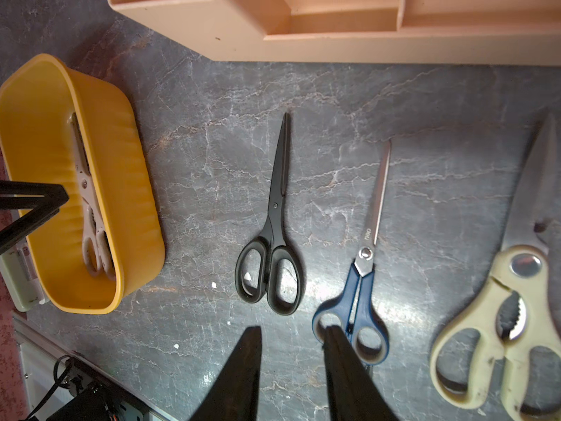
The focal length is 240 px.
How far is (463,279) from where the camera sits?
17.0 cm

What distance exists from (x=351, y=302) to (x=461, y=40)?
7.04 inches

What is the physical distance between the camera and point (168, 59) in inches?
9.78

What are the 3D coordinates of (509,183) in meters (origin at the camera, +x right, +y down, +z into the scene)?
(0.151, -0.016, 0.149)

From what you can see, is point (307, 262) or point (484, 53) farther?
point (307, 262)

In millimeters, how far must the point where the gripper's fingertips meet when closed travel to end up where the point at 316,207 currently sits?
126

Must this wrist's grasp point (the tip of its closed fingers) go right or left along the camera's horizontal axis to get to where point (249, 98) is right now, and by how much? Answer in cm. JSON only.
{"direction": "left", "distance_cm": 3.2}

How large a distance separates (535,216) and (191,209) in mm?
288

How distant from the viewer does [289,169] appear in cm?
21.2

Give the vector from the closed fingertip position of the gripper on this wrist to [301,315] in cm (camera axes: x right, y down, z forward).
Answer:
(1.6, 4.6, 13.7)

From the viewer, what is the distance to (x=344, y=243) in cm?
20.3

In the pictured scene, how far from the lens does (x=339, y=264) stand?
0.680ft

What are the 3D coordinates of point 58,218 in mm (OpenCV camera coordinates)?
(-290, 10, 320)

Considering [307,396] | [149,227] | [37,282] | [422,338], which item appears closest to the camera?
[422,338]

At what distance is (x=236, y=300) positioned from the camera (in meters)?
0.263

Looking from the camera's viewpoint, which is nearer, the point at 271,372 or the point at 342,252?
the point at 342,252

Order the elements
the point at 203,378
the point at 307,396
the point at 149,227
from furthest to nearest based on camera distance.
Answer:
the point at 203,378 → the point at 149,227 → the point at 307,396

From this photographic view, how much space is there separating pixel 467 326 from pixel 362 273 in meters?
0.077

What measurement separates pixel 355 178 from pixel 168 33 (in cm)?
17.0

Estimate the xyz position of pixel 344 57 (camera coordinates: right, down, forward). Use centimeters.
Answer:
(4.6, -10.2, 16.6)

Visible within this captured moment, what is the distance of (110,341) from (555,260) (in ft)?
1.740

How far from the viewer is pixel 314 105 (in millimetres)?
194

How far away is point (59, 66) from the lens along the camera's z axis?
0.218m

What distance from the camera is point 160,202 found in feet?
0.945

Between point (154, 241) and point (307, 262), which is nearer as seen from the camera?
point (307, 262)

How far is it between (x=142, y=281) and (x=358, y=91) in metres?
0.279

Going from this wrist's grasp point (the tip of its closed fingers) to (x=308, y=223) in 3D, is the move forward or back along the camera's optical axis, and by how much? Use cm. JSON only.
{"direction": "forward", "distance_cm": 11.8}
